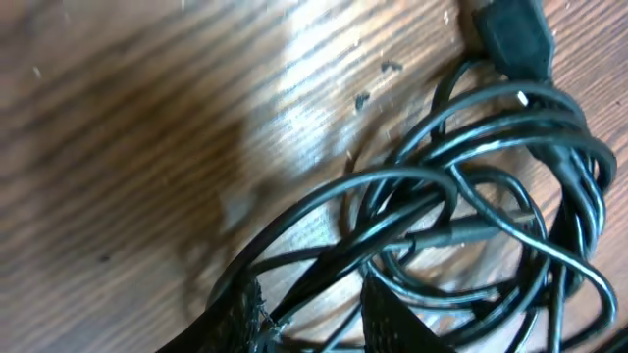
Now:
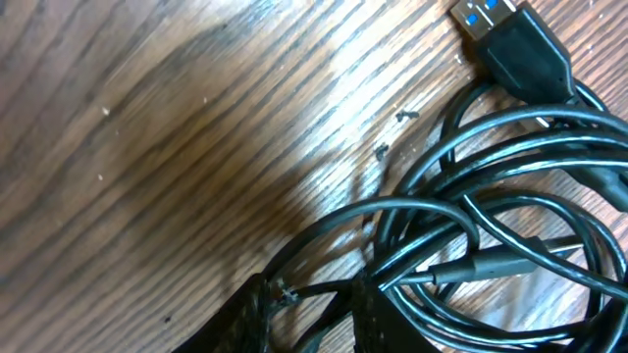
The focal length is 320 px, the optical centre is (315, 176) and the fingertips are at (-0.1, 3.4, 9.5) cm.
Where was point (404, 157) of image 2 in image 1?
[382, 110]
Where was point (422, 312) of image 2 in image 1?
[387, 279]
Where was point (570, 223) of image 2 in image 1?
[521, 199]
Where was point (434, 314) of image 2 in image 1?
[394, 279]
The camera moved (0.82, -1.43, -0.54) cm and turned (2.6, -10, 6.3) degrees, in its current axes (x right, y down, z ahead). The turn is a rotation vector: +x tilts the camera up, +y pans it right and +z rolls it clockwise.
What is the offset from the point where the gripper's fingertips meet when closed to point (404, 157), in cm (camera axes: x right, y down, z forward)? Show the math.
Match in image 1: (382, 110)
Lens distortion: small
With the camera's turn undone = (382, 110) rotated by (-2.6, 10, -6.3) degrees = (435, 112)
Disparity in y = 112 - 157 = -45 px
Pixels from centre = 112 - 176 = -64 px
Depth = (focal length * move down - pixels from centre * move ahead) / disparity = (320 * (-1.43) - (-64) * (-0.54)) / (-45) = (-457.6 - 34.56) / (-45) = -492.16 / (-45) = 10.9 cm
Right of the camera = (x - centre x) * depth / focal length = (404 - 315) * 10.9 / 320 = 3.0 cm
Down from the camera = (y - centre y) * depth / focal length = (157 - 176) * 10.9 / 320 = -0.6 cm
From the fingertips = (right, down, depth) - fingertips = (3.0, -0.6, 10.9) - (-0.1, 3.4, 9.5) = (3.1, -4.0, 1.4) cm
Is that point where the fingertips would close? no
